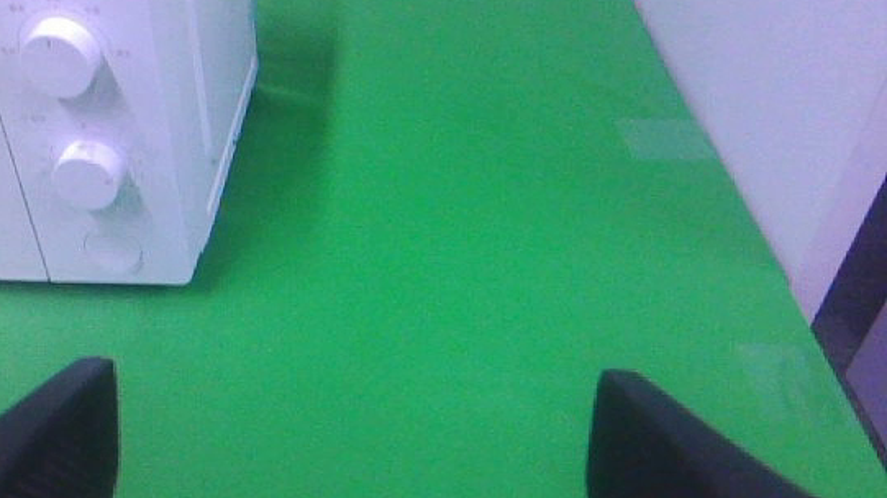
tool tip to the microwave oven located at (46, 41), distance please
341 millimetres.
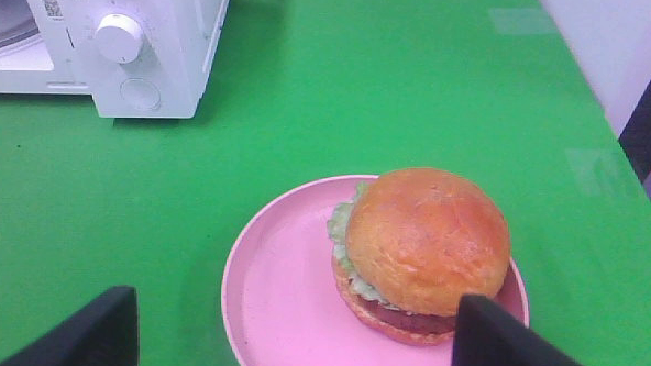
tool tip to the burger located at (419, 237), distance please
210 millimetres.
